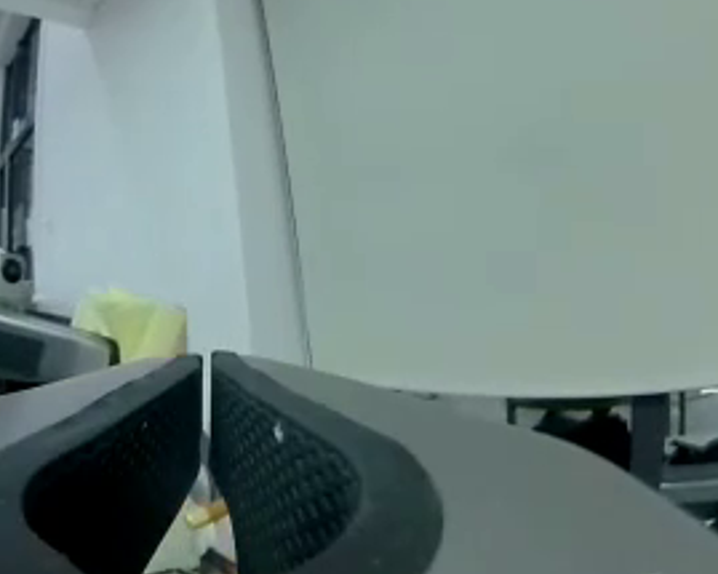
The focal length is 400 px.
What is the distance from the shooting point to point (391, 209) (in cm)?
109.3

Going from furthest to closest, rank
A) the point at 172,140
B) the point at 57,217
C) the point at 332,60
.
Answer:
1. the point at 57,217
2. the point at 172,140
3. the point at 332,60

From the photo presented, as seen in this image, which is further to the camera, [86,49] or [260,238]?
[86,49]

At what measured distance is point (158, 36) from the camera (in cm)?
123.7

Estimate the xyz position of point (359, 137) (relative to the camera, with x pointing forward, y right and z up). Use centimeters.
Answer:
(110.4, 1.5, 40.8)

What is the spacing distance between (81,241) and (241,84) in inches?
53.97

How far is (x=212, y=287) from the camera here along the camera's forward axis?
1.211 m

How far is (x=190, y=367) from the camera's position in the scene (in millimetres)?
104

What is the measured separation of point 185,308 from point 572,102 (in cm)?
123.5

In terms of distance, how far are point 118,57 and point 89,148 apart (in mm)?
532

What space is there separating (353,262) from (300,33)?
753mm

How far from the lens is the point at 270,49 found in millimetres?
1214

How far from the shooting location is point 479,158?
95.4 centimetres

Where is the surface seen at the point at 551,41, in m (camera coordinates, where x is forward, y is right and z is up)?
(0.814, 0.464, 0.497)

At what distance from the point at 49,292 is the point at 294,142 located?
6.893 ft

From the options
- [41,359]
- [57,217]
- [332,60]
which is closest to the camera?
[41,359]

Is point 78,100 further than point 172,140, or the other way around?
point 78,100

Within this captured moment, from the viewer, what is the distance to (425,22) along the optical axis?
94.1 centimetres

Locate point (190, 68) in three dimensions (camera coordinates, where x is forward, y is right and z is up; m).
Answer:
(1.151, -0.541, 0.738)

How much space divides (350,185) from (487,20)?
55.6 cm

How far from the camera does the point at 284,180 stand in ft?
4.090

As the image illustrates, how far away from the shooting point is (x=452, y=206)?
100.9cm

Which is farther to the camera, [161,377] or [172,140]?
[172,140]
